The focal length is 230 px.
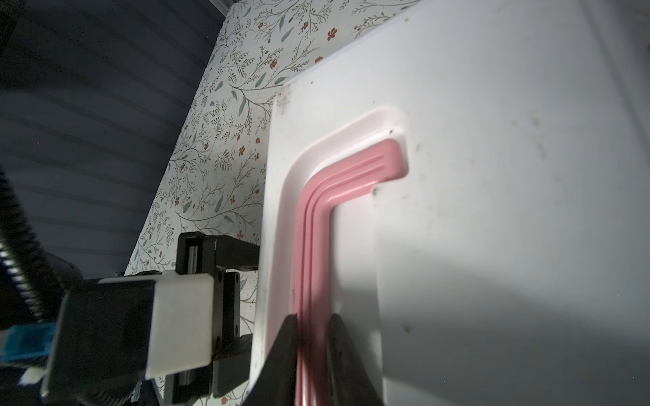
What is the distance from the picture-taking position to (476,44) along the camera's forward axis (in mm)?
77

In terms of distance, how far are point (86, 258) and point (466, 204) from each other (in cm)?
75.2

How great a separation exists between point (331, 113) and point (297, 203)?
1.74 inches

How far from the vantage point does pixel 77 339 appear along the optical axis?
0.235ft

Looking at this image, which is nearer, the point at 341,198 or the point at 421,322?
the point at 421,322

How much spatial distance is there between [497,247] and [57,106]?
2.276 ft

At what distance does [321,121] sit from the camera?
11.1cm

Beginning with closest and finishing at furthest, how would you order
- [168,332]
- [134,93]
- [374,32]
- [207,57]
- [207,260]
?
[168,332]
[374,32]
[207,260]
[134,93]
[207,57]

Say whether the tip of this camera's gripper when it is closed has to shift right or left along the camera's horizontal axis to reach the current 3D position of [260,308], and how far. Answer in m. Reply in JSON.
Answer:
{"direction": "left", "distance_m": 0.024}

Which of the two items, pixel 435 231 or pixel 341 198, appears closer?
pixel 435 231

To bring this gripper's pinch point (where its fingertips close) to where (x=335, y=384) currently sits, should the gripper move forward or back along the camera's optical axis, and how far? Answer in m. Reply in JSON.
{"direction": "back", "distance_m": 0.031}

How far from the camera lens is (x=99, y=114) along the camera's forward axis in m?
0.49

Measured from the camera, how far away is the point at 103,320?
0.247 ft

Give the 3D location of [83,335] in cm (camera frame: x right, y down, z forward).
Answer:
(-7.3, 4.1, 7.2)

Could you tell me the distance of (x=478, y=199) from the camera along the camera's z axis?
0.217 feet

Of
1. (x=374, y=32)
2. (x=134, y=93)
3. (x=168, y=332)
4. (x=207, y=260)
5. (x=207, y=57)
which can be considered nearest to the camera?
(x=168, y=332)

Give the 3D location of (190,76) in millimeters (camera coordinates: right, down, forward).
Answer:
(-321, -299, 597)

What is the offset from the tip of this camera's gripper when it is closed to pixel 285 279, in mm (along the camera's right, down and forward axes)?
(-12, -15, 12)

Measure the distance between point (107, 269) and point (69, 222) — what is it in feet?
0.45

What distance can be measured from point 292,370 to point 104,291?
0.225 feet

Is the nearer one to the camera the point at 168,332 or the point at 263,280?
the point at 168,332

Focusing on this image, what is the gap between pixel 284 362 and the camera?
0.07 metres

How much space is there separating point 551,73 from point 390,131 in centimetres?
4.7

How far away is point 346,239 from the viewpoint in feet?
0.32

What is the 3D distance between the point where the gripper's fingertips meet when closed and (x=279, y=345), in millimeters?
23

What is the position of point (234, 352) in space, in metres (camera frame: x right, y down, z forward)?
(-0.052, 0.096, 0.150)

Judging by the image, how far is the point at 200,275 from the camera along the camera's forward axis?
0.316 feet
